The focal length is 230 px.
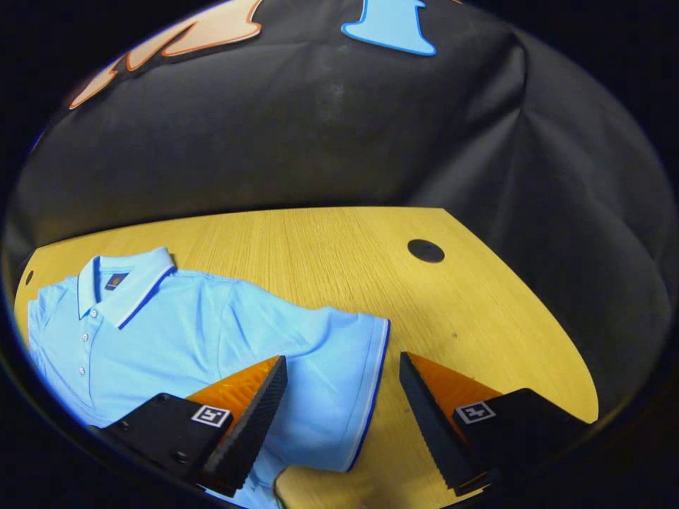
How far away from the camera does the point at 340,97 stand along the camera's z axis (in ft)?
0.808

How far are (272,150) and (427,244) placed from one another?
27.3cm

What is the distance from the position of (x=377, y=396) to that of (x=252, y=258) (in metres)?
0.208

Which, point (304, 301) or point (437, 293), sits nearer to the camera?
point (304, 301)

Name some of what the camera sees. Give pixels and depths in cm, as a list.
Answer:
- black cloth wall (316, 141): 29.2 cm
- light blue polo shirt (189, 332): 15.6 cm
- wooden table (330, 240): 29.4 cm

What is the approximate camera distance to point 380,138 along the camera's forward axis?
0.317 m

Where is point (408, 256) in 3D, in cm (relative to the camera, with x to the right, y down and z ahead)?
(8.9, 0.3, 28.4)

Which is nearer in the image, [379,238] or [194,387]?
[194,387]

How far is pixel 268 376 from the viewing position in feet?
0.353

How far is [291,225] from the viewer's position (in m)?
0.315

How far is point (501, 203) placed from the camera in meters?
0.531

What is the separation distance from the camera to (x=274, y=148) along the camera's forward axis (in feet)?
0.918

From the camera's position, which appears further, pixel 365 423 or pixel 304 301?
pixel 304 301

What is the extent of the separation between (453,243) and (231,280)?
1.044ft

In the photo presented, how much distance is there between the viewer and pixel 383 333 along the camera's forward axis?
18.0 centimetres

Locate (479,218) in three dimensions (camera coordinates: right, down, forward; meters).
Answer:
(0.404, -0.120, 0.556)

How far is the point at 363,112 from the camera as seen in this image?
0.274 meters

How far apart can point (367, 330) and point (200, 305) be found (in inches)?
6.27
